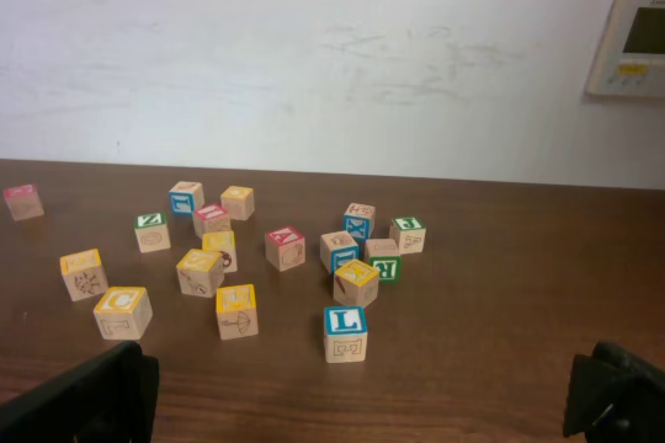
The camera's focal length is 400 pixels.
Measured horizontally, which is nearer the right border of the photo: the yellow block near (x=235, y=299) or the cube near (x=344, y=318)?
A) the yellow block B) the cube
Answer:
B
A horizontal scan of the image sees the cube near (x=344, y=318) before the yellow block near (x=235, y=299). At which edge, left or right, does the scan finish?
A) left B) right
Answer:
A
